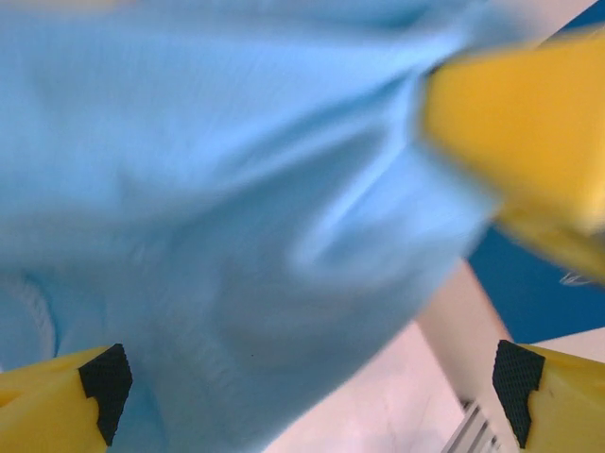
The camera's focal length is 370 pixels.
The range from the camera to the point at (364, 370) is 58.1 centimetres.
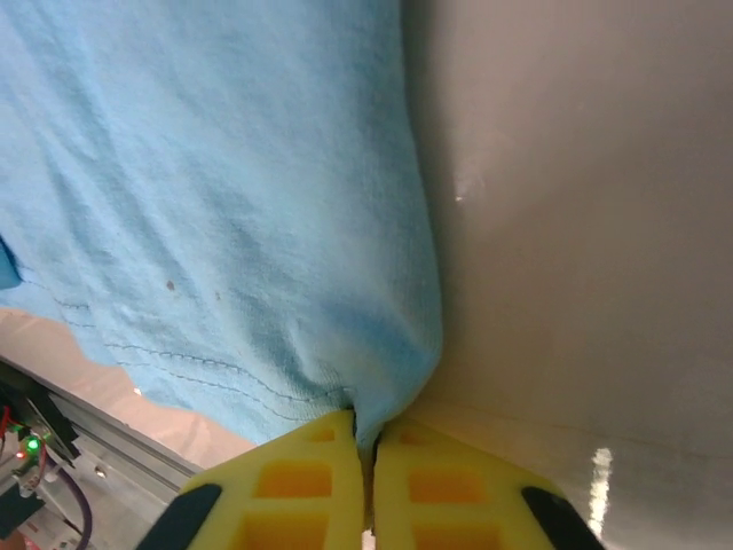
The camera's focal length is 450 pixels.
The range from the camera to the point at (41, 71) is 9.3 centimetres.
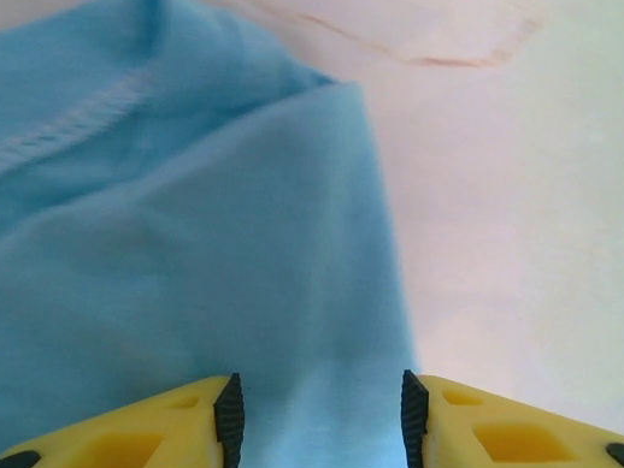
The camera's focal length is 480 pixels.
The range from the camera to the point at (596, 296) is 17.0 centimetres.
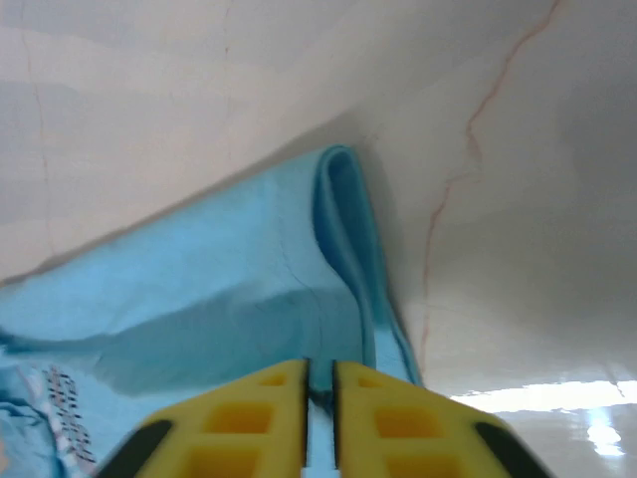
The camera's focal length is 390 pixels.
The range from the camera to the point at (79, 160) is 22.1 centimetres.
